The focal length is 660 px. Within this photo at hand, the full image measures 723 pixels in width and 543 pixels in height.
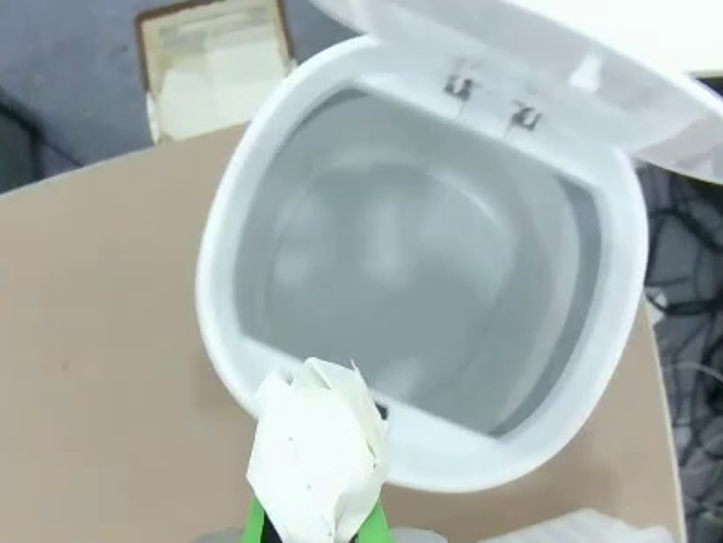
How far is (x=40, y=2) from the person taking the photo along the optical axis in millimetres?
1210

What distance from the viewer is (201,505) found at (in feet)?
1.032

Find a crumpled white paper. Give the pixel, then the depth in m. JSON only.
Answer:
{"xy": [317, 472], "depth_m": 0.118}

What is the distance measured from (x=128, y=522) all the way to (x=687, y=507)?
125.3cm

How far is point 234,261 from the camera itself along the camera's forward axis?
0.194 metres

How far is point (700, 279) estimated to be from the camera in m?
1.225

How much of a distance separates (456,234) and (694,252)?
117.9 centimetres

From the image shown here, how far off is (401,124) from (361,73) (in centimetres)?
2.6

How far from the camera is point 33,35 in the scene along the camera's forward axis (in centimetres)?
120.3

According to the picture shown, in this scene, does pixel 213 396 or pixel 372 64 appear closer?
pixel 372 64

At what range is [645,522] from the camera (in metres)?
0.328

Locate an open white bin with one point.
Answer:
(427, 294)

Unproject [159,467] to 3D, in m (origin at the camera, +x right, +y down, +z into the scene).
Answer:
(-0.103, 0.099, 0.314)

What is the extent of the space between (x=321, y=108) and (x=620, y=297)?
113 millimetres

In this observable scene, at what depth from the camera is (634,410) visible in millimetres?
332

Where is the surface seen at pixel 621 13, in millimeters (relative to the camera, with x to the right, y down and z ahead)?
(156, -155, 353)

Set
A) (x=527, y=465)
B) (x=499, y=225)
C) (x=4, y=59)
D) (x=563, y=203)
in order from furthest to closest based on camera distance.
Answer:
(x=4, y=59) → (x=499, y=225) → (x=563, y=203) → (x=527, y=465)

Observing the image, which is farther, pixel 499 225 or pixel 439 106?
pixel 499 225

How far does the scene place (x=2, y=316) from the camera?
0.314m
